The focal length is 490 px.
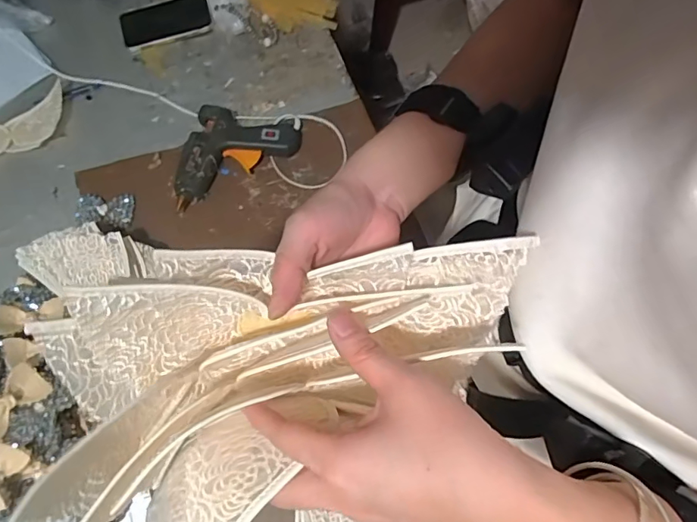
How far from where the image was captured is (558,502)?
0.220 meters

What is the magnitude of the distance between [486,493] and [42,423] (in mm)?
528

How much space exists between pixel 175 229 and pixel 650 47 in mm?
626

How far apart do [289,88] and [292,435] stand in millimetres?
680

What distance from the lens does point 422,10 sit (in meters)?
1.827

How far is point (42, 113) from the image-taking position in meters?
0.769

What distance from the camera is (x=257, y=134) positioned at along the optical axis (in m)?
0.747

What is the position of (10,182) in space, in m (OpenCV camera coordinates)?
(-0.530, -0.122, 0.720)

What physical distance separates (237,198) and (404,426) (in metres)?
0.574

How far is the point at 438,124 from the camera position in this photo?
346mm

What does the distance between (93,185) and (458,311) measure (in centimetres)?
63.9

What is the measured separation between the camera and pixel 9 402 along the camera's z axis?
0.512m

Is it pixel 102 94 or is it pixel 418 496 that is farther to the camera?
pixel 102 94

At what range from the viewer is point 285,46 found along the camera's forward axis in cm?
85.0

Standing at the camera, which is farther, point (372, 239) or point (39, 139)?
point (39, 139)

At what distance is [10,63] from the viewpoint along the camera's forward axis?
799 millimetres

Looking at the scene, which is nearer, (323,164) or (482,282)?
(482,282)

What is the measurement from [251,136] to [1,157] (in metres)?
0.404

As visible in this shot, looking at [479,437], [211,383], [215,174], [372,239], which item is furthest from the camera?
[215,174]

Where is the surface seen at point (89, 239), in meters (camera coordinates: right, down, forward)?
(-0.348, -0.028, 0.626)

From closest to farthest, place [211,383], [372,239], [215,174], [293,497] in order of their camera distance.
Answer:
[293,497]
[211,383]
[372,239]
[215,174]

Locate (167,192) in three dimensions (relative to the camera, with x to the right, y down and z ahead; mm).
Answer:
(-286, -106, 743)

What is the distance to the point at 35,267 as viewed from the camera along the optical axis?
1.987 ft
